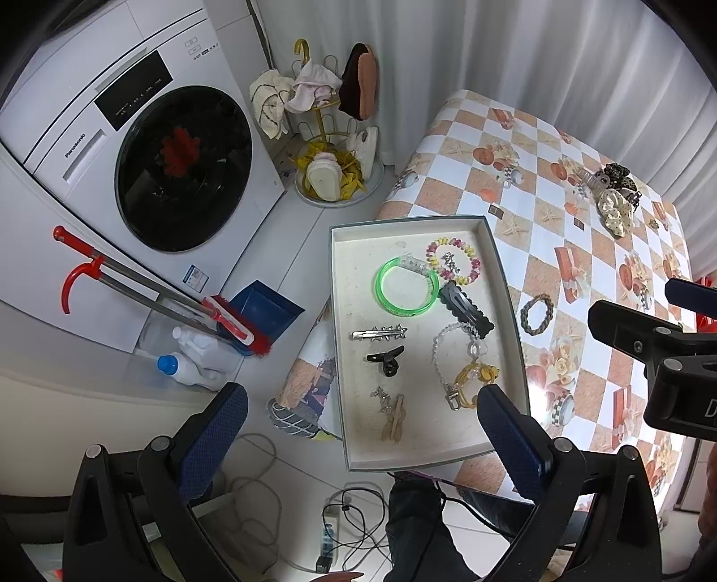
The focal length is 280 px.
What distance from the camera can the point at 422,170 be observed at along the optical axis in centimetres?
40.7

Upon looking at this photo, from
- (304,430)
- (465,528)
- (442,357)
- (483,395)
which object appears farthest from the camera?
(465,528)

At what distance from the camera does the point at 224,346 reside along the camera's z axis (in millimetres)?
787

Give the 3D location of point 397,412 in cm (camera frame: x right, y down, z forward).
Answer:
(4.0, 11.7, 29.0)

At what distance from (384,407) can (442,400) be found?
0.067 metres

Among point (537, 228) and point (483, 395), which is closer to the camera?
point (483, 395)

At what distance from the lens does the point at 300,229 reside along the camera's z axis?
1.062 m

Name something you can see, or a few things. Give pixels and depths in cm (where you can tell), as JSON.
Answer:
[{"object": "green bangle", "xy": [407, 287]}, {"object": "coiled pastel hair tie", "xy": [455, 264]}, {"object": "black snap clip", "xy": [466, 309], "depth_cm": 32.1}]

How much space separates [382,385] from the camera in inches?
11.99

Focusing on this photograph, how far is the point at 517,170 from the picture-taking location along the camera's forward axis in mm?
404

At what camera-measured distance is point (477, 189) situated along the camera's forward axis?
15.32 inches

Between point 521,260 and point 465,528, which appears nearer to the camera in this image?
point 521,260

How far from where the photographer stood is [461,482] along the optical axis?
0.263 m

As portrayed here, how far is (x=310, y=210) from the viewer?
108.9cm

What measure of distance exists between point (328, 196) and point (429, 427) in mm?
952

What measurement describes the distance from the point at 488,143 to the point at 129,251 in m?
0.875

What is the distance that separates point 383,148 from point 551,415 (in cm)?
109.1

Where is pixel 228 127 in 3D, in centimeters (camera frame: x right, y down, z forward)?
(-39.5, -53.0, 62.4)
